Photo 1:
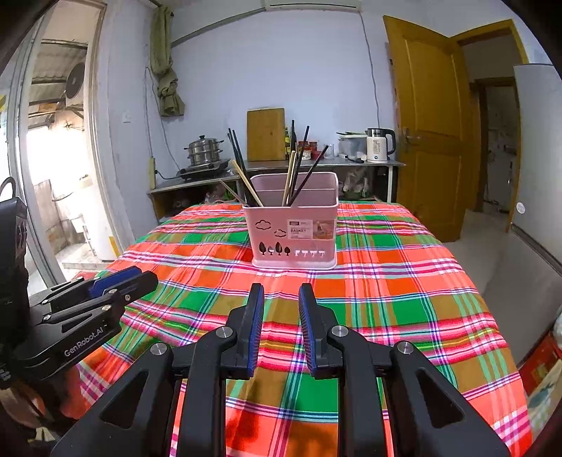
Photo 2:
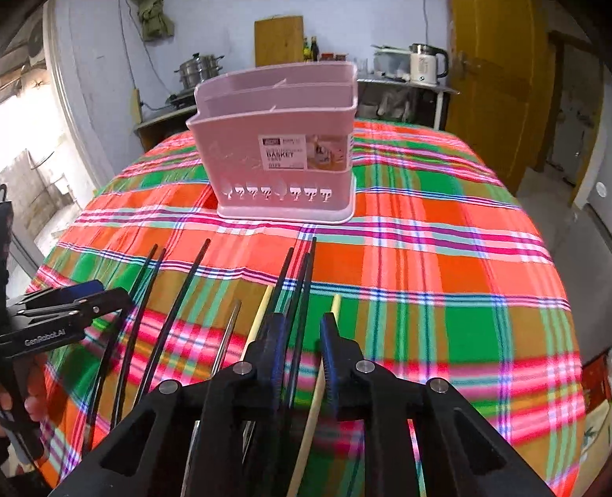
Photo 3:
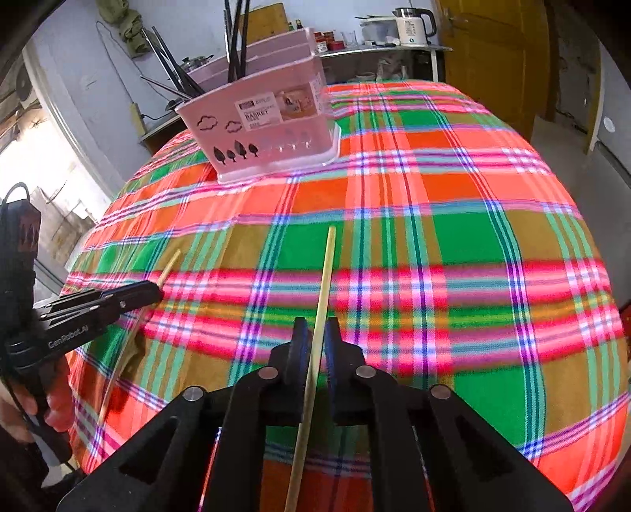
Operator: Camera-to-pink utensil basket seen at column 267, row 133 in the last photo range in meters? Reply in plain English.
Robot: The estimated depth of the pink utensil basket seen at column 267, row 133 in the last photo from the camera is 0.21 meters.
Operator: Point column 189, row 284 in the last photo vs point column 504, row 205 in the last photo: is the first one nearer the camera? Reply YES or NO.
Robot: NO
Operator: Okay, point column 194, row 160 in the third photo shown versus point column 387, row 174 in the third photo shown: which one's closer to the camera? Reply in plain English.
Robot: Of the two, point column 194, row 160 in the third photo shown and point column 387, row 174 in the third photo shown, the one nearest the camera is point column 387, row 174 in the third photo shown.
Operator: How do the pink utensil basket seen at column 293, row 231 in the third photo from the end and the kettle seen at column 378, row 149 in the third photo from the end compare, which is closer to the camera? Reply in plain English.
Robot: From the camera's viewpoint, the closer of the pink utensil basket seen at column 293, row 231 in the third photo from the end and the kettle seen at column 378, row 149 in the third photo from the end is the pink utensil basket.
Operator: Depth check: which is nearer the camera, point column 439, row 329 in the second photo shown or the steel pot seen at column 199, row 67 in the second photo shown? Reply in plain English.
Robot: In the comparison between point column 439, row 329 in the second photo shown and the steel pot seen at column 199, row 67 in the second photo shown, the closer to the camera is point column 439, row 329 in the second photo shown.
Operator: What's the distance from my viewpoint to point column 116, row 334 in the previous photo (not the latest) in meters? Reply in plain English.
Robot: The estimated depth of point column 116, row 334 in the previous photo (not the latest) from the camera is 0.16 meters.
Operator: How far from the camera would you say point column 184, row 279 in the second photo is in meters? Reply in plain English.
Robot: Measured from the camera, point column 184, row 279 in the second photo is 0.19 meters away.
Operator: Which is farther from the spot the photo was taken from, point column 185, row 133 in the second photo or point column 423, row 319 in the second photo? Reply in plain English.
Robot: From the camera's viewpoint, the farther of point column 185, row 133 in the second photo and point column 423, row 319 in the second photo is point column 185, row 133 in the second photo.
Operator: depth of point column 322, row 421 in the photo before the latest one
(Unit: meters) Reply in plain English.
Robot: The estimated depth of point column 322, row 421 in the photo before the latest one from the camera is 0.11 meters.
